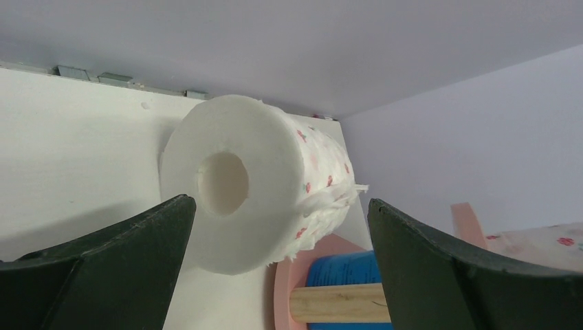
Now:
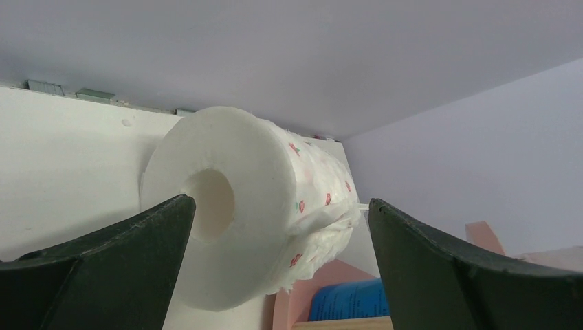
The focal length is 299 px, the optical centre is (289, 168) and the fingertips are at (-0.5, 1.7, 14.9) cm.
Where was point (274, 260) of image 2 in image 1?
[282, 233]
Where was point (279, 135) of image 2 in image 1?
[288, 123]
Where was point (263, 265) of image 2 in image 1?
[274, 236]
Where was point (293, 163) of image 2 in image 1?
[302, 150]
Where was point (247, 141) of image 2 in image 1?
[261, 129]
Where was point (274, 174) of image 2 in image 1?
[284, 159]
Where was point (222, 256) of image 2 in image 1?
[237, 228]
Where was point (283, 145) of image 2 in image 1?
[293, 133]
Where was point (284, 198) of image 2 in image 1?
[293, 180]
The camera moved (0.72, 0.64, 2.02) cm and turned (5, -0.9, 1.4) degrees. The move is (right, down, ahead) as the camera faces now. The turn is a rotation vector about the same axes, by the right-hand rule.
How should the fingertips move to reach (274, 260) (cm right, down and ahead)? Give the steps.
Same point in image 1: (282, 233)
Lens distortion: small
With the camera's turn undone = (282, 233) rotated by (-5, 0.9, -1.4) degrees = (289, 261)
Disparity in x = 289 − 274 = 15 px
Pixels from centre = 289 − 289 = 0 px
Depth = (focal length × move right − pixels from centre × move ahead) / disparity = (299 × 0.72 − 0 × 2.02) / 15 = (215.28 − 0) / 15 = 215.28 / 15 = 14.4 cm
Right of the camera = (x − centre x) × depth / focal length = (274 − 289) × 14.4 / 299 = -0.7 cm
Down from the camera = (y − centre y) × depth / focal length = (260 − 168) × 14.4 / 299 = 4.4 cm
Offset = (right, down, depth) − fingertips = (-0.7, 4.4, 14.4) − (-0.5, 1.7, 14.9) = (-0.2, 2.7, -0.5) cm
Between the fingers? maybe
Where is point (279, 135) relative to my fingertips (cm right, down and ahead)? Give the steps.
Same point in image 1: (288, 123)
Lens distortion: small
With the camera's turn undone = (288, 123) rotated by (-5, 0.9, -1.4) degrees = (292, 149)
Disparity in y = 149 − 135 = 14 px
Pixels from centre = 149 − 168 = -19 px
Depth = (focal length × move down − pixels from centre × move ahead) / disparity = (299 × 0.64 − (-19) × 2.02) / 14 = (191.36 − (-38.38)) / 14 = 229.74 / 14 = 16.4 cm
Right of the camera = (x − centre x) × depth / focal length = (279 − 289) × 16.4 / 299 = -0.5 cm
Down from the camera = (y − centre y) × depth / focal length = (135 − 168) × 16.4 / 299 = -1.8 cm
Offset = (right, down, depth) − fingertips = (-0.5, -1.8, 16.4) − (-0.5, 1.7, 14.9) = (0.0, -3.5, 1.5) cm
Between the fingers? no
